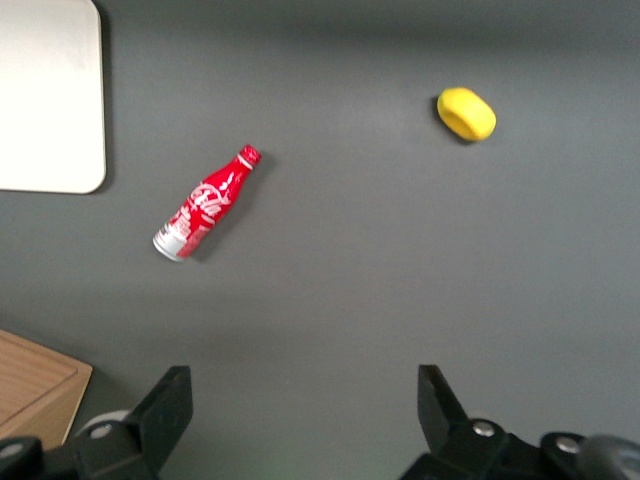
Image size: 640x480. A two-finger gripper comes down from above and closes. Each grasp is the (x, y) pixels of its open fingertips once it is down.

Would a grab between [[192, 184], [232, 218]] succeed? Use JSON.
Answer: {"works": true}

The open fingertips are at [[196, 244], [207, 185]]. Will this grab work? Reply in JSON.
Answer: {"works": false, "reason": "too_narrow"}

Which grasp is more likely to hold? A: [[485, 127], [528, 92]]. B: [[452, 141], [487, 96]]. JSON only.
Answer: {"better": "B", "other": "finger_hits_object"}

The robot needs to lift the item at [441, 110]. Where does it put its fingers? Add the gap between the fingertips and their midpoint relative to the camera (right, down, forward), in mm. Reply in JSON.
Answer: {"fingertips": [[454, 140], [476, 87]], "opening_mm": 76, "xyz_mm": [192, -173, 524]}

